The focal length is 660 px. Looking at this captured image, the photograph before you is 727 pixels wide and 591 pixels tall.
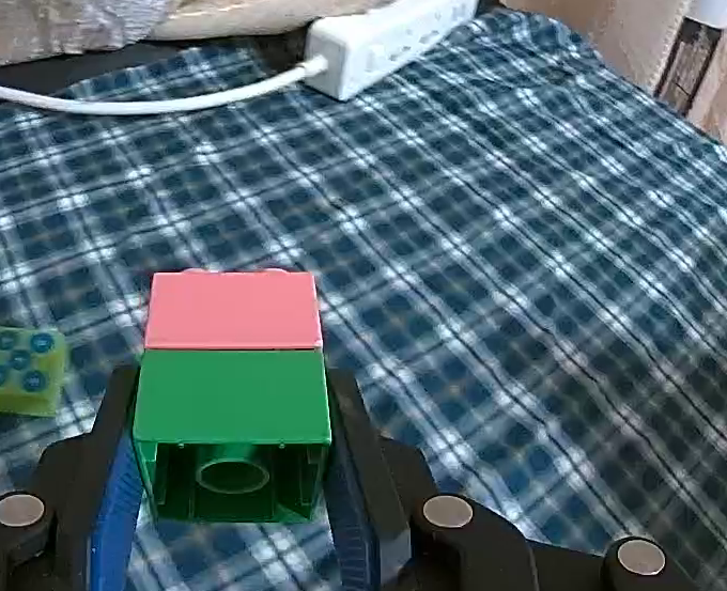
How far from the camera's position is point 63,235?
277mm

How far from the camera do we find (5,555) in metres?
0.067

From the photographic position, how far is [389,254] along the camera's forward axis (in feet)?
1.016

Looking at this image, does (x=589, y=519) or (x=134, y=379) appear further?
(x=589, y=519)

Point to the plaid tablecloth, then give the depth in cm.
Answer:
(495, 237), 33.0 cm

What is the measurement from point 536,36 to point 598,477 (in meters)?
0.385

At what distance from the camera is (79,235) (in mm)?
279

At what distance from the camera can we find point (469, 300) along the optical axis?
298 millimetres

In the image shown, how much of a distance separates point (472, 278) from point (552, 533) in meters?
0.127

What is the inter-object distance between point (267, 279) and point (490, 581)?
0.242 feet

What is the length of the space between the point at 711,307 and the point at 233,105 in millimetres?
297

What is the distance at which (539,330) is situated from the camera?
0.293 meters

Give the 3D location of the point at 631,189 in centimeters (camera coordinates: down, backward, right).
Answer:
(-6.0, -38.4, 16.9)

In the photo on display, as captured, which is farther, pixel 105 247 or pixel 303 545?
pixel 105 247

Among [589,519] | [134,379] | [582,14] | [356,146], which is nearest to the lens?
[134,379]

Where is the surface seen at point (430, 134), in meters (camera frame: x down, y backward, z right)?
(-0.094, -0.384, 0.041)

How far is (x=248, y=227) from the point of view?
0.996ft

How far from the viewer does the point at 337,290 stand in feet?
0.945
